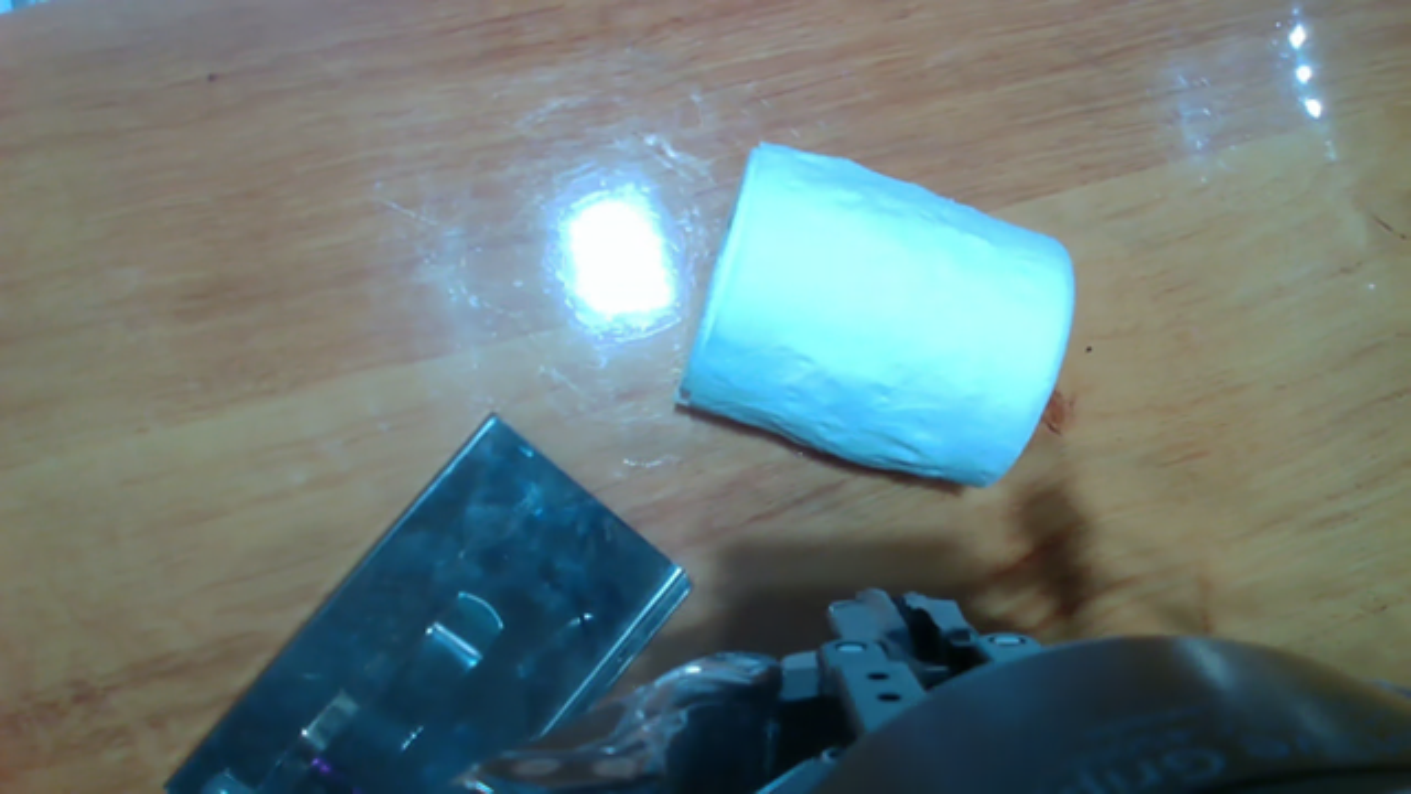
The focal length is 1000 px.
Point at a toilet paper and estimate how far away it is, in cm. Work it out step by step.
Pixel: (889, 318)
Endpoints: (716, 266), (1055, 379)
Span in the image = √((1055 - 716)² + (379 - 266)²) = 357 px
True span ≈ 11.0 cm
Distance from the camera = focal length × true span / span in the image = 1000 × 11.0 / 357 = 30.8 cm
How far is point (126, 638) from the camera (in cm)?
37.6
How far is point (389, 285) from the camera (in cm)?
38.0
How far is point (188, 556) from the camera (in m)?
0.377
